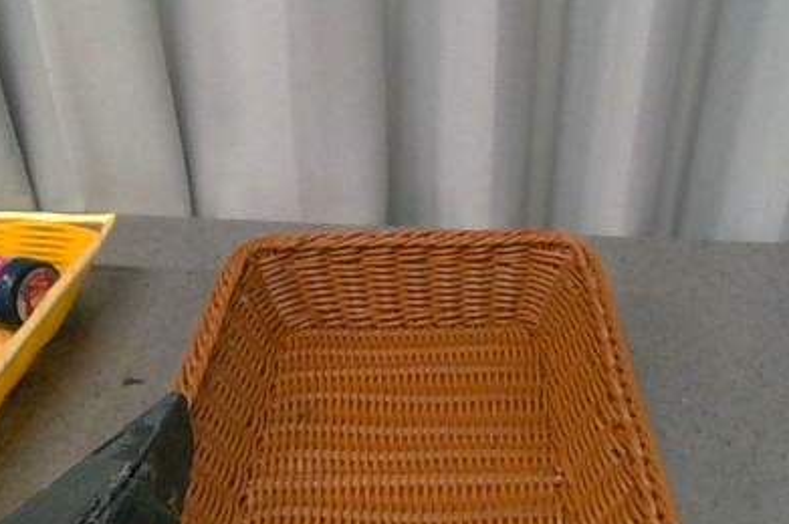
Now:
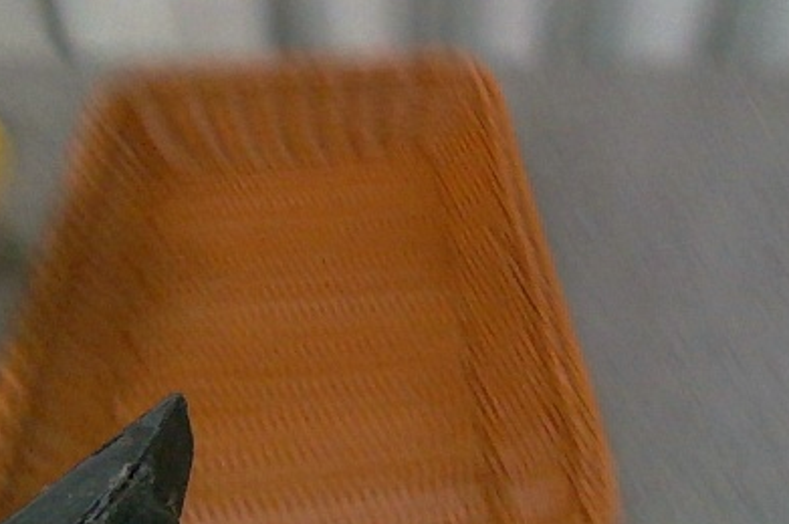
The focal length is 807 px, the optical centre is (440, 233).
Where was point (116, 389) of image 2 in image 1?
hidden
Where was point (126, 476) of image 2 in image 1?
on the gripper
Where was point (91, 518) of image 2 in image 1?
on the gripper
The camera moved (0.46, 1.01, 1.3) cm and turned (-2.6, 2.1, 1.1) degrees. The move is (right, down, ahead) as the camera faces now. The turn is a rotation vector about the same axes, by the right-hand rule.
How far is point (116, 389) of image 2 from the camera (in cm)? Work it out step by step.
Match in image 1: hidden, so can't triangulate
Depth by eye ≈ 41.3 cm
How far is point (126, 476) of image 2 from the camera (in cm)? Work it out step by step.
Match in image 1: it moves with the camera, so can't triangulate
Depth by eye ≈ 8.1 cm
